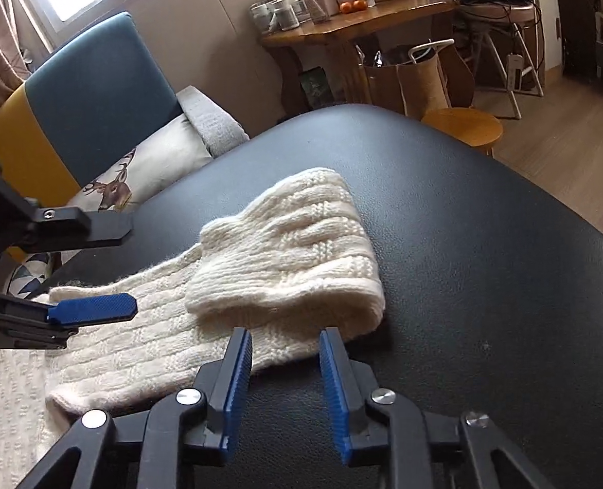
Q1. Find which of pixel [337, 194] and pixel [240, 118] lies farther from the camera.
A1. pixel [240, 118]

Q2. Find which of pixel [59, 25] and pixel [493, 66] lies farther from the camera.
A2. pixel [493, 66]

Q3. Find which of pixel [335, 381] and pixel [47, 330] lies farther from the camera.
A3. pixel [47, 330]

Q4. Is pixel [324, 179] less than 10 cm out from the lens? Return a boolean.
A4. false

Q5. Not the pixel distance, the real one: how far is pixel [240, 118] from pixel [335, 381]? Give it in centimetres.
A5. approximately 119.6 cm

